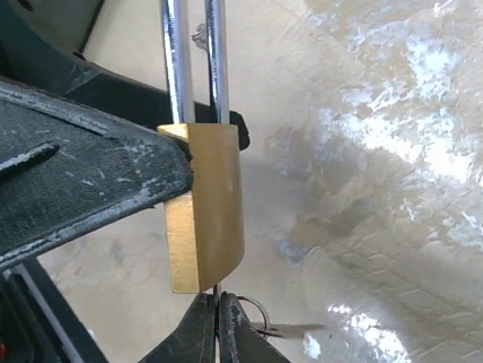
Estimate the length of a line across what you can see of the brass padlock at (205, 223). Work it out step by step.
Real size ≈ 4.3 cm
Edges: (197, 123), (211, 287)
Size in the image = sqrt((211 - 197)^2 + (287 - 123)^2) = 165 px
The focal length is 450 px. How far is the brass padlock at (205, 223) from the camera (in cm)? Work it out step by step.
Depth = focal length * real size / size in the image = 450 * 4.3 / 165 = 11.7 cm
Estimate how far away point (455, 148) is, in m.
0.171
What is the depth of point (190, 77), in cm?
11.2
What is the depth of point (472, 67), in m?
0.170
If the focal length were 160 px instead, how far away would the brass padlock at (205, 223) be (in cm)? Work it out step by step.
Depth = focal length * real size / size in the image = 160 * 4.3 / 165 = 4.2 cm
